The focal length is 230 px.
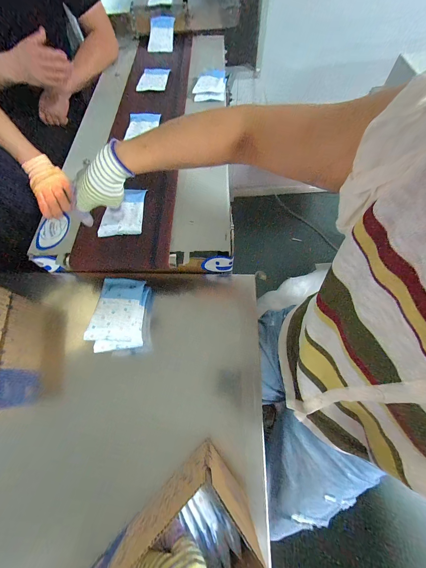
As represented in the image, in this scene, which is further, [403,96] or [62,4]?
[62,4]

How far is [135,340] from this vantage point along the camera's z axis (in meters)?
0.423

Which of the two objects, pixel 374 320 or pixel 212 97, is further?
pixel 212 97

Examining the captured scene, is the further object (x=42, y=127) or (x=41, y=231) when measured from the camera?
(x=42, y=127)

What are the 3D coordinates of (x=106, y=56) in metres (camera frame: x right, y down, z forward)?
(-0.396, -0.842, 0.849)

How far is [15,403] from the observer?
0.481 metres

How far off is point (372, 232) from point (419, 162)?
0.200 feet

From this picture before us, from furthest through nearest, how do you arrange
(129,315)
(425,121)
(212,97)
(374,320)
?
(212,97) > (129,315) > (374,320) > (425,121)

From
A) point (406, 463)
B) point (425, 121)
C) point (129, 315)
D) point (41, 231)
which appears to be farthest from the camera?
point (41, 231)

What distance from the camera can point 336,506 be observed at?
470 millimetres

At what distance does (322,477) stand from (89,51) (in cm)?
146.3

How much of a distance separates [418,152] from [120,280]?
47.5 centimetres

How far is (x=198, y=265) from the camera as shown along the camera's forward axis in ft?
1.688

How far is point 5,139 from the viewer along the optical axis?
1.609 ft

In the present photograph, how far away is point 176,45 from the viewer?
2.887ft

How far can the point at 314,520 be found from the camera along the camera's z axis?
489 mm

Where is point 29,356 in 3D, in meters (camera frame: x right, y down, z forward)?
(-0.430, 0.170, 0.535)

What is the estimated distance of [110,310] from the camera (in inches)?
17.27

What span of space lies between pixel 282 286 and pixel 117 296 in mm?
481

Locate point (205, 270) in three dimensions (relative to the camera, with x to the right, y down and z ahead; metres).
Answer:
(-0.018, -0.031, 0.524)

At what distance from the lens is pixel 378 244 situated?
0.213m

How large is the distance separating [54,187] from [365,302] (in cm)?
62.3

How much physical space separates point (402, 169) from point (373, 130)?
0.042 m
